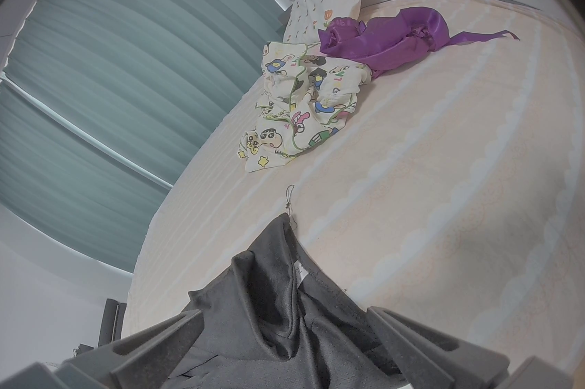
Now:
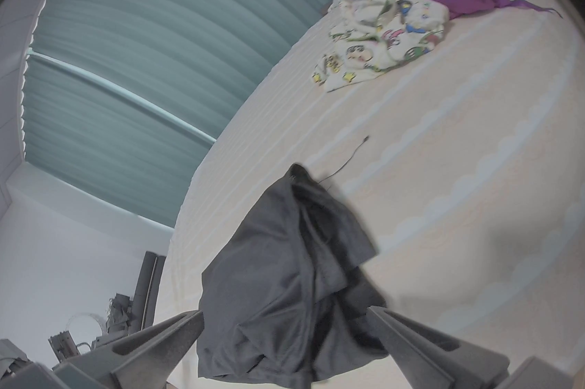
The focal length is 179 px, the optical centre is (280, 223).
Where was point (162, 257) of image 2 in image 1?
[123, 305]
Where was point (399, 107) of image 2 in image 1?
[294, 208]
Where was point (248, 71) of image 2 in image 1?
[203, 118]
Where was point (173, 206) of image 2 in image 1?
[132, 251]
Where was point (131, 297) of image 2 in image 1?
[95, 348]
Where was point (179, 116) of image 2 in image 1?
[137, 161]
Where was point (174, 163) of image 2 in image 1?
[132, 208]
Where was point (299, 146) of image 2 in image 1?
[221, 232]
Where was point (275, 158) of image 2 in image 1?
[205, 237]
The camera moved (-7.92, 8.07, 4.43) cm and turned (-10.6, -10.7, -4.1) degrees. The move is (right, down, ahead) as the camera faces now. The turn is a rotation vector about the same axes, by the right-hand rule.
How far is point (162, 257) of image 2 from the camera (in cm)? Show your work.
In image 1: (123, 305)
Lens distortion: too large to triangulate
Depth ~ 210.3 cm
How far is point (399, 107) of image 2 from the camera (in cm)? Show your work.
In image 1: (294, 208)
Lens distortion: too large to triangulate
Depth ~ 16.2 cm
